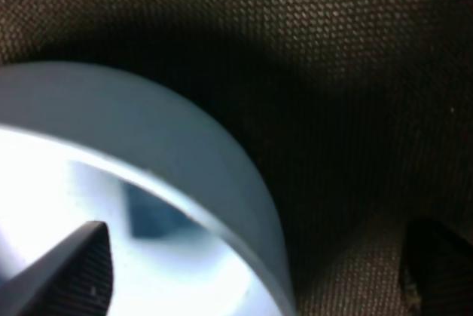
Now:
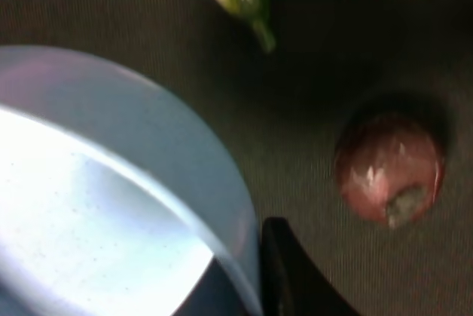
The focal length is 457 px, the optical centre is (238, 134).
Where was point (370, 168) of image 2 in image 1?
out of view
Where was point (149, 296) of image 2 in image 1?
out of view
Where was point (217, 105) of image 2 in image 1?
out of view
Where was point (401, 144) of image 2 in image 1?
out of view
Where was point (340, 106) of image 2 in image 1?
out of view
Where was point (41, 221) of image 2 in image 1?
out of view
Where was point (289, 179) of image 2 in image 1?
out of view
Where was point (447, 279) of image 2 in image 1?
out of view
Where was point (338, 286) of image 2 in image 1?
out of view
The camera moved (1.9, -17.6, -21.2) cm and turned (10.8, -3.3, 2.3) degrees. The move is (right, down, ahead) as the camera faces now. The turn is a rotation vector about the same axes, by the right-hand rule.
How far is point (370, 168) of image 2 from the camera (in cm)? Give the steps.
In image 1: out of view, so can't triangulate
Depth by eye ≈ 23.4 cm
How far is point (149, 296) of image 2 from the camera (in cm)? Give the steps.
In image 1: out of view, so can't triangulate
Depth by eye ≈ 15.0 cm
